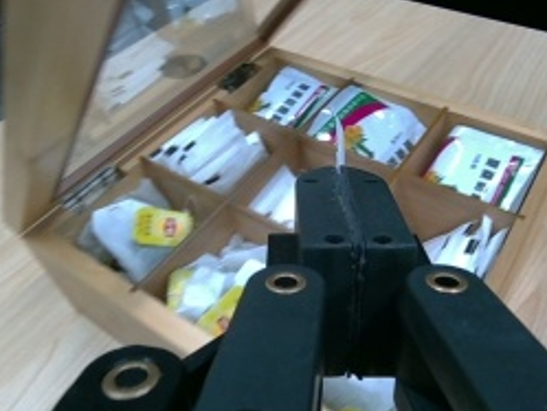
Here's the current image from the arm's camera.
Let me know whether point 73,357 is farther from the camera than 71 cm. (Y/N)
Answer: N.
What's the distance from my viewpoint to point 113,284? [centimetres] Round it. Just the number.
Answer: 23
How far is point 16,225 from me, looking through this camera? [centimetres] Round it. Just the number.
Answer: 25
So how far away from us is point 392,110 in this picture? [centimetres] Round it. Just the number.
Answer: 32
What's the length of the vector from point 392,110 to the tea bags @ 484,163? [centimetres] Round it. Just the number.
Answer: 7
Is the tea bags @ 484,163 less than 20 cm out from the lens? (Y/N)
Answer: N.
